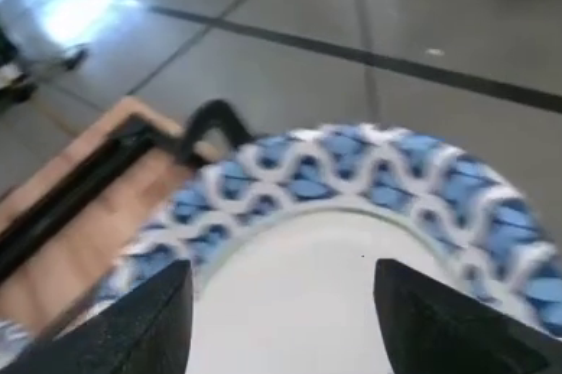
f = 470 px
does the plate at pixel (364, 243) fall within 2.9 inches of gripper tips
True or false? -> false
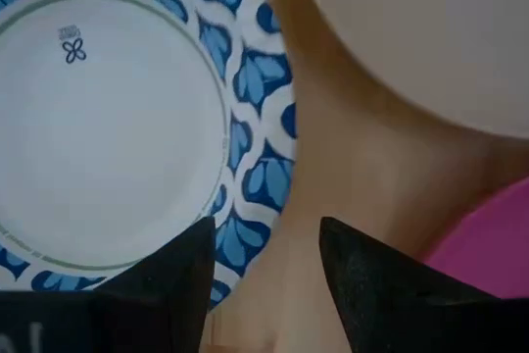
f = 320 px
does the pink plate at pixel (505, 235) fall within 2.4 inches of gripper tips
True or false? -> false
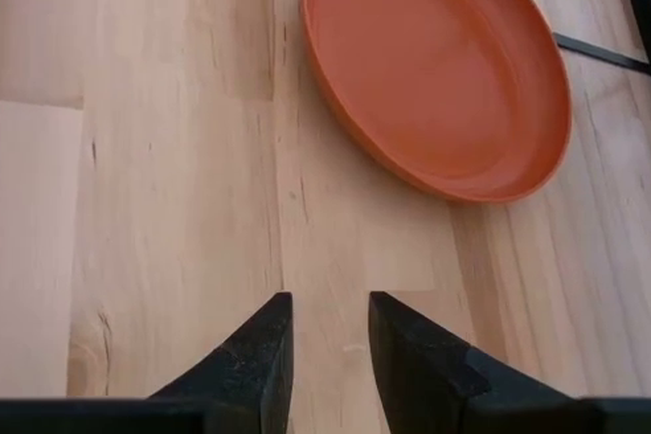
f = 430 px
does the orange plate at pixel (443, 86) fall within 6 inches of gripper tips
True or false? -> false
